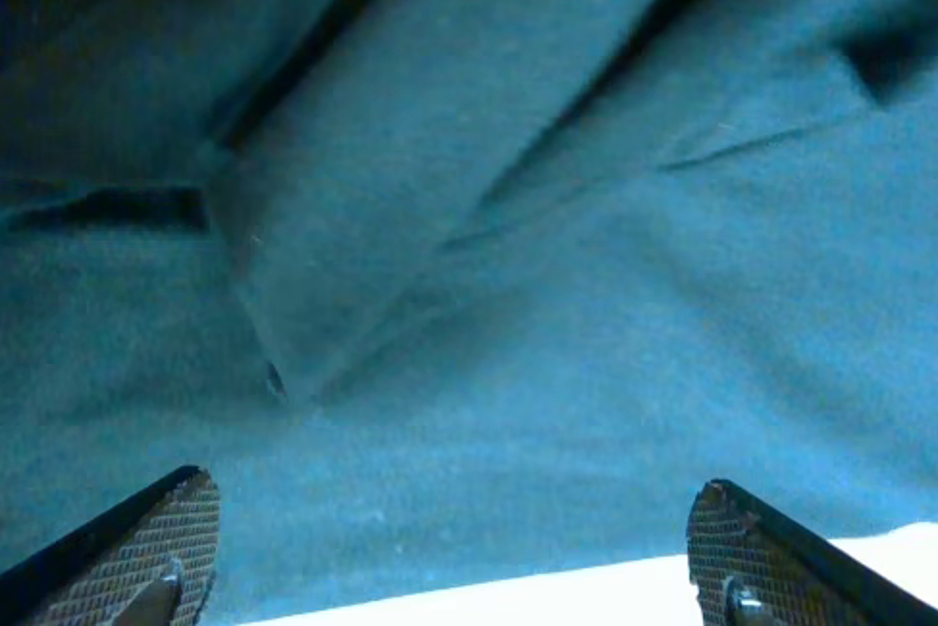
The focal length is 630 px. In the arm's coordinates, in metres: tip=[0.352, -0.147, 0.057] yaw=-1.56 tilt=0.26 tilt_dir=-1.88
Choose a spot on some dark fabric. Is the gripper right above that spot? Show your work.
Dark fabric: at (476, 232)
Spot straight below the gripper: (396, 304)
Gap right in the image ≈ 0.018 m
Gap up in the image ≈ 0.018 m
Image right, in the arm's axes = (cos(yaw), sin(yaw)) = (cos(-1.56), sin(-1.56)) = (0.011, -1.000)
Image up, in the arm's axes = (-sin(yaw), cos(yaw)) = (1.000, 0.011)
Move = gap right * image right + gap up * image up = 0.018 * (0.011, -1.000) + 0.018 * (1.000, 0.011) = (0.018, -0.018) m
New position = tip + move = (0.352, -0.147) + (0.018, -0.018) = (0.370, -0.165) m
Length of the move = sqrt(0.018^2 + (-0.018)^2) = 0.025 m
Lined up (within 0.02 m)? 0.025 >= 0.02, so no
